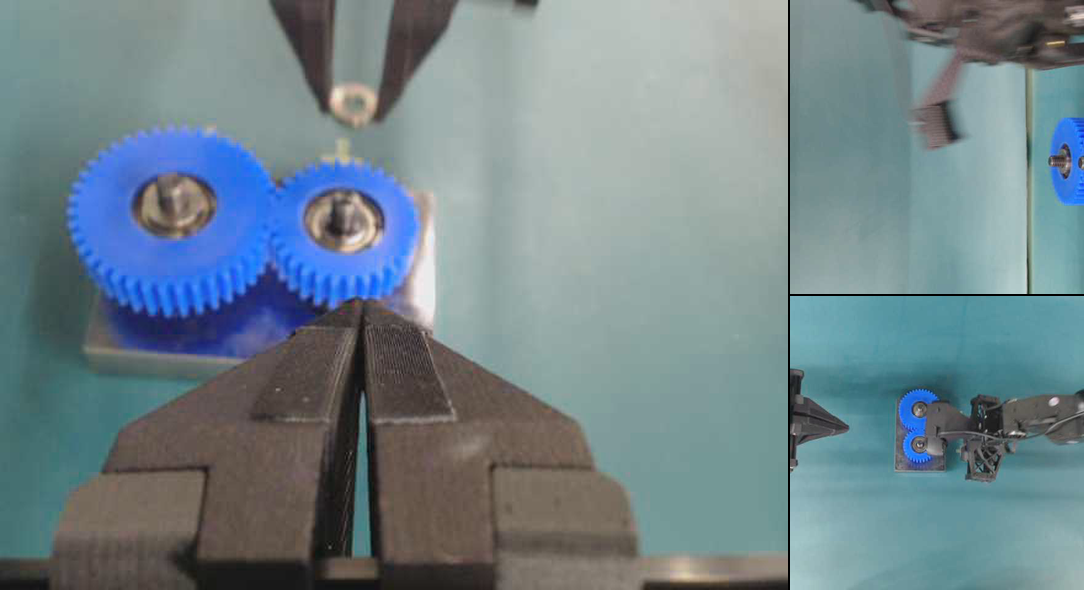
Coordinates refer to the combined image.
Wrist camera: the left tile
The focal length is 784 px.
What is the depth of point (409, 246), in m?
0.311
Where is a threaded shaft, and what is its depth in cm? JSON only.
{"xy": [174, 193], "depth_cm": 30.0}
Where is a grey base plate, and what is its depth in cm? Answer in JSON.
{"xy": [135, 350], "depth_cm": 31.9}
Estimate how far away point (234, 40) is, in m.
0.438
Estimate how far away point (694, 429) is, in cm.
34.6
